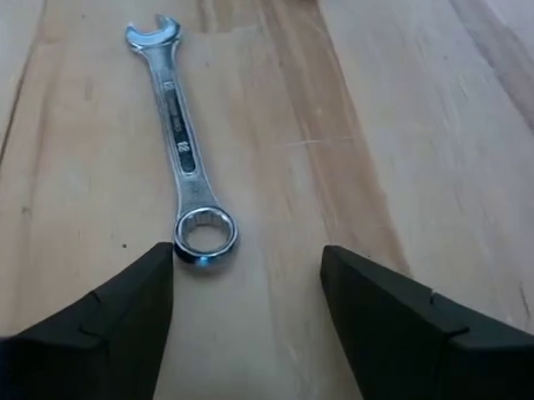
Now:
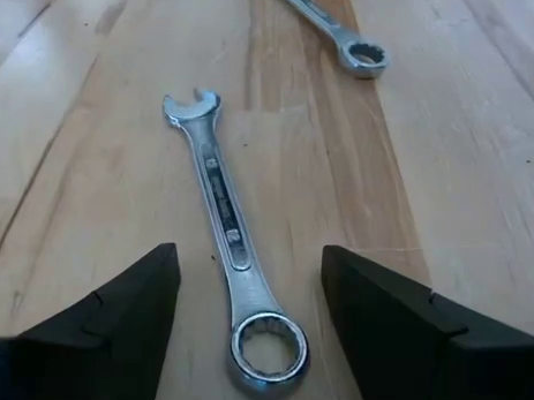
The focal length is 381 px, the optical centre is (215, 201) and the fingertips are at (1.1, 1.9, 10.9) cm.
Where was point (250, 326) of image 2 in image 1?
[193, 218]
